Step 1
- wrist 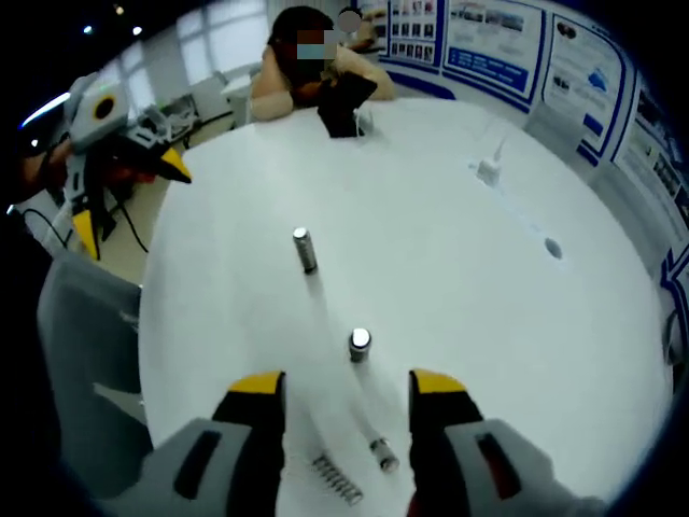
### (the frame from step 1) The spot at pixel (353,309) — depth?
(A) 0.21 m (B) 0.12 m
A

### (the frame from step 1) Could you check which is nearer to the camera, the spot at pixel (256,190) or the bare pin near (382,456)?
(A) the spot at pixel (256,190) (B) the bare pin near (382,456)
B

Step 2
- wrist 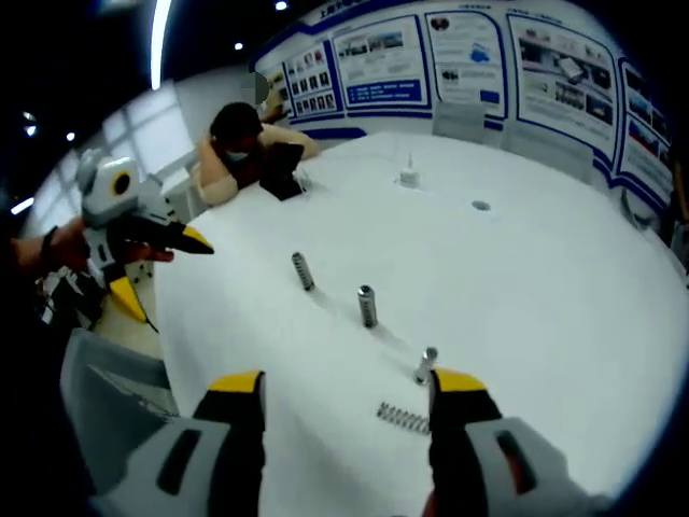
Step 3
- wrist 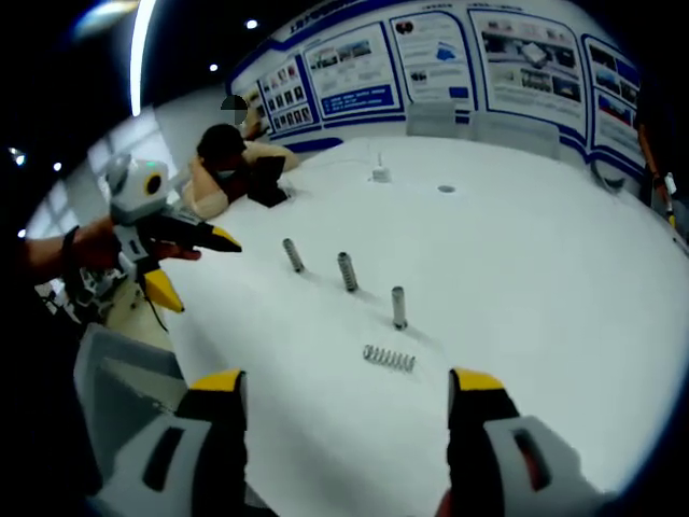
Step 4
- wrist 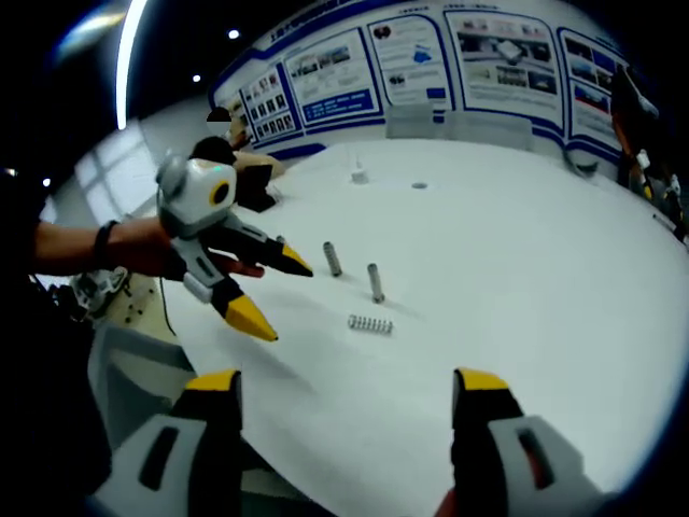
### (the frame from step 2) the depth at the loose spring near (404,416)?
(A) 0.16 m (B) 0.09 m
A

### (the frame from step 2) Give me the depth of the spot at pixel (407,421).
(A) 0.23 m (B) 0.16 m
B

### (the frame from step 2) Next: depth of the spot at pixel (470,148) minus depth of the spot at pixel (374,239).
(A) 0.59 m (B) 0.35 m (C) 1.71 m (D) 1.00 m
B

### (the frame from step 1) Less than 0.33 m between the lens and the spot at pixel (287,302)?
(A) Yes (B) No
A

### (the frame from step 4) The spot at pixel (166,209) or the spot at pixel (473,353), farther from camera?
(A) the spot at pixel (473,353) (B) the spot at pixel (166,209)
A

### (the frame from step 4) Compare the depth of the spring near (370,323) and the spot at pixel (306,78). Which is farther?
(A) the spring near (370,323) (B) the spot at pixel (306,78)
B

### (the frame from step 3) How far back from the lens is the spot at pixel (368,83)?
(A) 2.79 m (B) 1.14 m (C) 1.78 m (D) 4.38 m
C

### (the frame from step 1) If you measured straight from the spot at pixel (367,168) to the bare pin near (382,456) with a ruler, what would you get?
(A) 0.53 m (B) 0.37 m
B

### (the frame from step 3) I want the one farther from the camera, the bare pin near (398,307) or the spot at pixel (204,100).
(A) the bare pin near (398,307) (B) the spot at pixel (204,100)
B

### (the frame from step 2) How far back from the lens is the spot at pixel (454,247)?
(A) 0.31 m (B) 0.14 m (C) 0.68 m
A

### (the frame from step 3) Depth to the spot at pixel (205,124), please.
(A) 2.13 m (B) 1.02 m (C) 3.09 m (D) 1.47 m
C

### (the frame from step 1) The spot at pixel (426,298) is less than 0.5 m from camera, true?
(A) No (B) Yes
B

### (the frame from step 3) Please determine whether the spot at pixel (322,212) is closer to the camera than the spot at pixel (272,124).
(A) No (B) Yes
B

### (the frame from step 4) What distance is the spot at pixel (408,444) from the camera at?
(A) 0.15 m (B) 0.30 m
A

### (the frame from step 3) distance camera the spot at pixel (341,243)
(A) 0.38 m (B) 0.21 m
A

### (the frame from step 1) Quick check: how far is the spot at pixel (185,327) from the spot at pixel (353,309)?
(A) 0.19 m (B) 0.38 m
A

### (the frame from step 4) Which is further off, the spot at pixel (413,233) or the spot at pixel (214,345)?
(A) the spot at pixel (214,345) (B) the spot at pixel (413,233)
B

